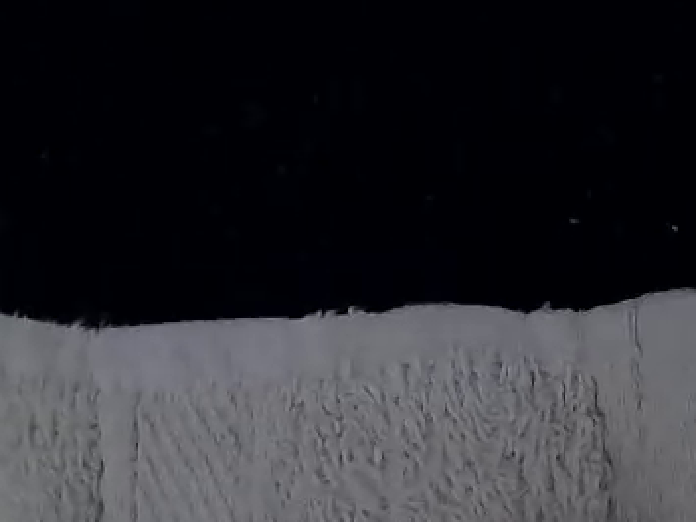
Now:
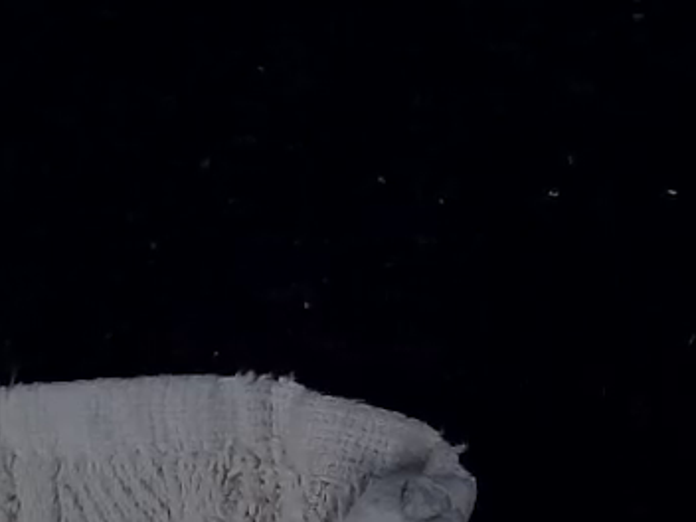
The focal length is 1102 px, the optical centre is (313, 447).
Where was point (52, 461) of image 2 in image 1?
[133, 393]
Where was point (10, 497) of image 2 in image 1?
[92, 425]
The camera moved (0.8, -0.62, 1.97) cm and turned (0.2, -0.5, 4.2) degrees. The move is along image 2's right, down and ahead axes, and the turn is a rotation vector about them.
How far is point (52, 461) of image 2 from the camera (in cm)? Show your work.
In image 1: (133, 393)
Lens distortion: too large to triangulate
Depth by eye: about 13.0 cm
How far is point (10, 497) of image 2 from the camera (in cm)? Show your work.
In image 1: (92, 425)
Lens distortion: too large to triangulate
Depth by eye: about 13.2 cm
